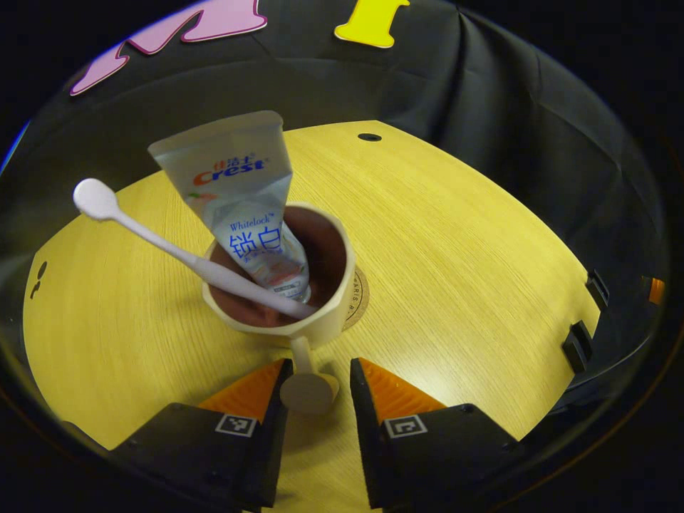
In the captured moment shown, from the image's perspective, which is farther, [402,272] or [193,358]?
[402,272]

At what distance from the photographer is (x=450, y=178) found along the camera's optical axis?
35.7 centimetres

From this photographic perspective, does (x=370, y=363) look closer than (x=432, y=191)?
Yes

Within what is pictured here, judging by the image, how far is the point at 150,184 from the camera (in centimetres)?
31.3

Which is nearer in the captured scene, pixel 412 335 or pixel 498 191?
pixel 412 335

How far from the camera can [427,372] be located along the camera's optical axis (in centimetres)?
16.1

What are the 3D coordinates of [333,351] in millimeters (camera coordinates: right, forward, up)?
(-6, 172, -88)

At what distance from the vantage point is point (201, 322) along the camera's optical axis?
0.577 ft

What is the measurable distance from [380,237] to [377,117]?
49.4cm

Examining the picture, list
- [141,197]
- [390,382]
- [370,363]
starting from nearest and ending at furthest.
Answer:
[390,382] → [370,363] → [141,197]

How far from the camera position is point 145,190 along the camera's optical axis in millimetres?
300

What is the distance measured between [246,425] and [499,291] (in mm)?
269

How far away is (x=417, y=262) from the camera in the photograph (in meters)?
0.236

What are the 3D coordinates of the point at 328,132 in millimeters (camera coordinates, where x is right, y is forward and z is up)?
(-26, 454, 326)

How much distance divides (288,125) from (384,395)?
0.556m

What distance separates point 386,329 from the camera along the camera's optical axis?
0.613 ft

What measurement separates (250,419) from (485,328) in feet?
0.724

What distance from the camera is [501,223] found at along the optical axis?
0.946ft

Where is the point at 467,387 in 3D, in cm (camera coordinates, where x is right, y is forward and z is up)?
(11.6, 15.0, -13.1)

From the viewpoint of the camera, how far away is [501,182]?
0.616 metres

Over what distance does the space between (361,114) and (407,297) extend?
0.542 m

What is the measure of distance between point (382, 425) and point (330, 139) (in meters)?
0.510

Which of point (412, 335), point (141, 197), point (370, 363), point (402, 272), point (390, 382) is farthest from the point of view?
point (141, 197)
